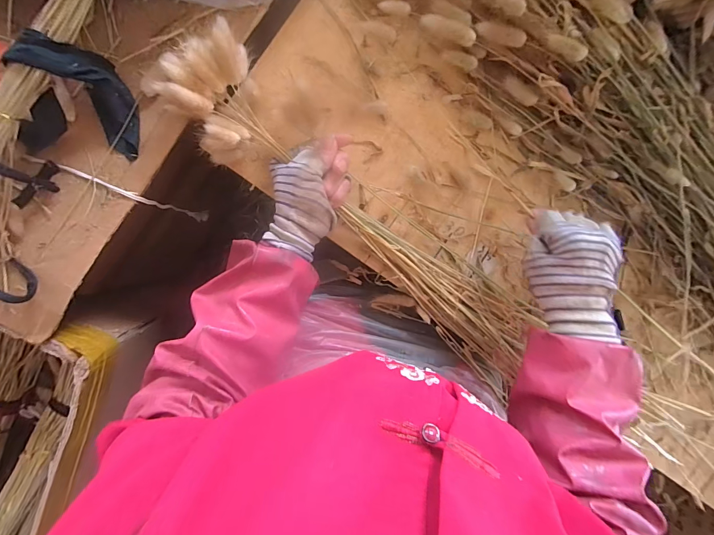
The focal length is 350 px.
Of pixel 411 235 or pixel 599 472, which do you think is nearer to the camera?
pixel 599 472

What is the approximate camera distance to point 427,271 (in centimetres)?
40.3

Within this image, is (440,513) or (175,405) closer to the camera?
(440,513)

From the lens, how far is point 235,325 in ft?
1.06

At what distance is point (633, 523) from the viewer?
0.29 m

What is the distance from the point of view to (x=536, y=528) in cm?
20.7

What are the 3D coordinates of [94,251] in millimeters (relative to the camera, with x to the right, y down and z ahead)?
(-262, -17, 335)

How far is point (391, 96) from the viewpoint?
409mm

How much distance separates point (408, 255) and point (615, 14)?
28.8cm

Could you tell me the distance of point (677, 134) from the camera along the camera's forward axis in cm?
36.9

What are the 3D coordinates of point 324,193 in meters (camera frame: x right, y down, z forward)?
(-0.034, -0.076, 0.353)

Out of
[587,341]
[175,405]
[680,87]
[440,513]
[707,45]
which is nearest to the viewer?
[440,513]

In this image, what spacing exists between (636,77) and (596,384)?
0.29 metres

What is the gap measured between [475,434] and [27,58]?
0.43m

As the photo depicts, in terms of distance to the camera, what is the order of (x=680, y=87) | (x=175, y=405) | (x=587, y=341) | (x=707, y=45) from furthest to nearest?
(x=707, y=45) > (x=680, y=87) > (x=587, y=341) > (x=175, y=405)

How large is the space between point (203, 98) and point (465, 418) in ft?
1.08

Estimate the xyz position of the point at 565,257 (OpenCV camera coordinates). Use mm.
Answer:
(188, -10, 329)

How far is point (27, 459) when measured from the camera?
48.9cm

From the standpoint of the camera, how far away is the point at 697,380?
49.8cm

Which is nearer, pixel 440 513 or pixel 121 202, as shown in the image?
pixel 440 513

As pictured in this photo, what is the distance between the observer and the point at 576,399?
0.31 m

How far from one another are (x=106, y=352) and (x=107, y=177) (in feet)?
0.66

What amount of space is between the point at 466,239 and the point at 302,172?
0.22 m
